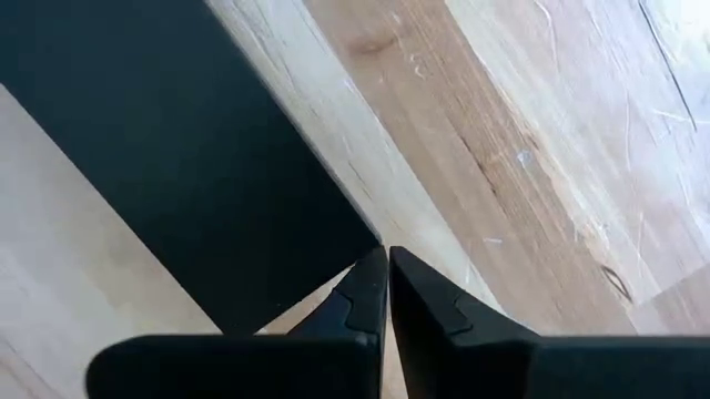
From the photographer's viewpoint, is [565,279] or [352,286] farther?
[565,279]

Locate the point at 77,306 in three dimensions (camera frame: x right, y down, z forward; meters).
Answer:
(-0.112, 0.043, 0.142)

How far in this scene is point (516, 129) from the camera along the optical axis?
0.454ft

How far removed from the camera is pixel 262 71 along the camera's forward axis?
128 millimetres

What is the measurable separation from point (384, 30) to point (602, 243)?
124mm

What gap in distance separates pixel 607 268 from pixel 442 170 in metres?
0.084

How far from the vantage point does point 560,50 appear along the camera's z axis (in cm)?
13.4

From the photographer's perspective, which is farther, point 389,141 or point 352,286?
point 389,141

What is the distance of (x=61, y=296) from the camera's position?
0.463 feet

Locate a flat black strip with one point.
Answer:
(168,156)

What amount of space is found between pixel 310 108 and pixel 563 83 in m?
0.097

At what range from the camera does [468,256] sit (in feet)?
0.481

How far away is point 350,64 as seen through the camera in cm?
13.1

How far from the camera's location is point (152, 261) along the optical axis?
140 mm

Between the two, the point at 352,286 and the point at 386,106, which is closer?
the point at 352,286

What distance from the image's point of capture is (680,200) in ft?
0.481

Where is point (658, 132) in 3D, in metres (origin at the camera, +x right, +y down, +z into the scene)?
(0.121, -0.027, 0.141)
